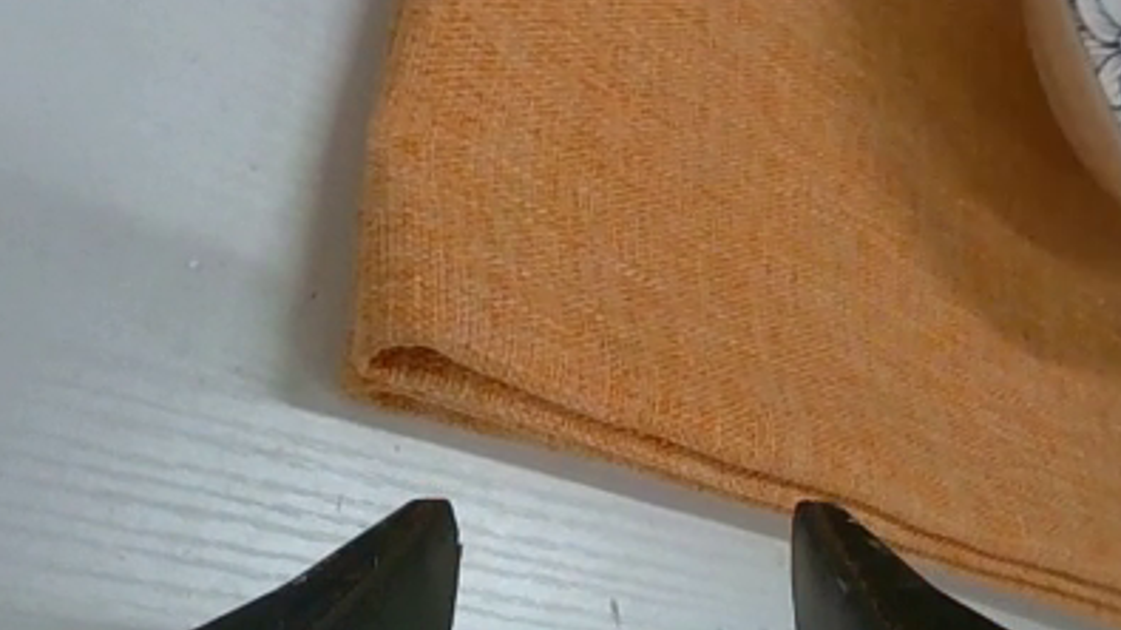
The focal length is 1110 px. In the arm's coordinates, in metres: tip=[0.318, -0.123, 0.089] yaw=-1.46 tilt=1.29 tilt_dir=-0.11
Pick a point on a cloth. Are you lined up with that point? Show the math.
Cloth: at (736, 217)
Going straight down, the gripper lands at: (393, 604)
Error right in the image ~ 0.077 m
Error up in the image ~ 0.102 m
Image right, in the arm's axes = (cos(yaw), sin(yaw)) = (cos(-1.46), sin(-1.46)) = (0.111, -0.994)
Image up, in the arm's axes = (-sin(yaw), cos(yaw)) = (0.994, 0.111)
Move = error right * image right + error up * image up = 0.077 * (0.111, -0.994) + 0.102 * (0.994, 0.111) = (0.110, -0.065) m
Goal = tip + move = (0.318, -0.123) + (0.110, -0.065) = (0.428, -0.188) m
Distance to move = sqrt(0.110**2 + (-0.065)**2) = 0.128 m
Lined up (within 0.02 m)? 0.128 >= 0.02, so no
